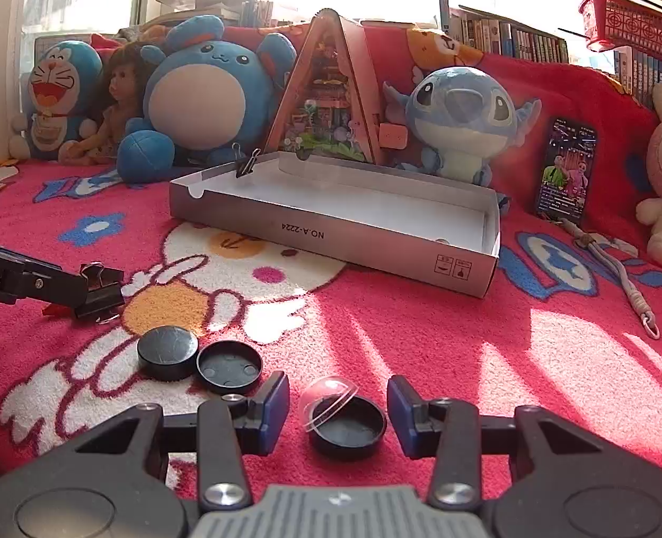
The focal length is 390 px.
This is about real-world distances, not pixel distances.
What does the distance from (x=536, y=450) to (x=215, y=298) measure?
222mm

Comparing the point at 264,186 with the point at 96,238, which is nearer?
the point at 96,238

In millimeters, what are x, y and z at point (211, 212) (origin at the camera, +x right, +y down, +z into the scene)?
(-109, -52, 347)

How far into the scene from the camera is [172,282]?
263 mm

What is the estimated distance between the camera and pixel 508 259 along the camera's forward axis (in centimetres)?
35.4

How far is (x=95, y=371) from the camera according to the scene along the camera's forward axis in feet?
0.574

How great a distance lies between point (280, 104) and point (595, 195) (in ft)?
1.574

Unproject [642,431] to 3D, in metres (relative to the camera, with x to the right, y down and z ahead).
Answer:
(0.176, 0.090, 0.158)

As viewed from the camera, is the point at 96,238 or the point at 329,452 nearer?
the point at 329,452

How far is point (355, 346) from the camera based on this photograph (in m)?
0.225

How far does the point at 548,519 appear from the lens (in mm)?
43

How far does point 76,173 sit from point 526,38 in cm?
75.8

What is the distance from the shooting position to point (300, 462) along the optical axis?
0.150 metres

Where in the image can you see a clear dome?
[325,397]

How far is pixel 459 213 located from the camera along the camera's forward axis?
0.455m

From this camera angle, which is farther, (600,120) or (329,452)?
(600,120)

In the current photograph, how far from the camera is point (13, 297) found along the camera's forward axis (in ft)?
0.439

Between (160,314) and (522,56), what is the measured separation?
0.656 metres
